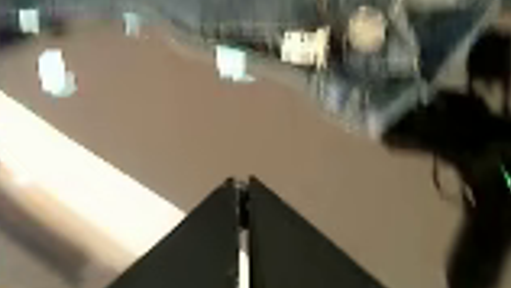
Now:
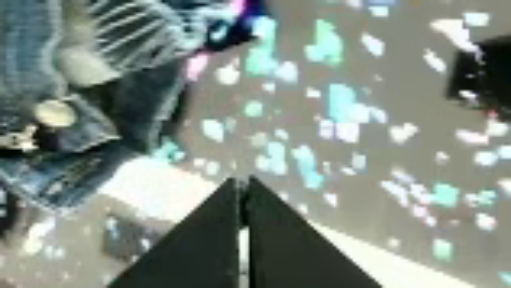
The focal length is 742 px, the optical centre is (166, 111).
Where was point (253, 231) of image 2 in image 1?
on the gripper
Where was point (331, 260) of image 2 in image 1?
on the gripper
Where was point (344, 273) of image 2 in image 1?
on the gripper
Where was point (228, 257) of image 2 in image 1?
on the gripper
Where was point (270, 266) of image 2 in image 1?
on the gripper
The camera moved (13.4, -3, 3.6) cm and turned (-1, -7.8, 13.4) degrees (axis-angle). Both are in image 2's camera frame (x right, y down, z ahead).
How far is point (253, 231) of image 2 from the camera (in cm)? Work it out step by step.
Same point in image 1: it moves with the camera, so can't triangulate
Depth by eye: about 13.7 cm
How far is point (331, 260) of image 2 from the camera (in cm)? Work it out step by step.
Same point in image 1: it moves with the camera, so can't triangulate
Depth by eye: about 12.2 cm
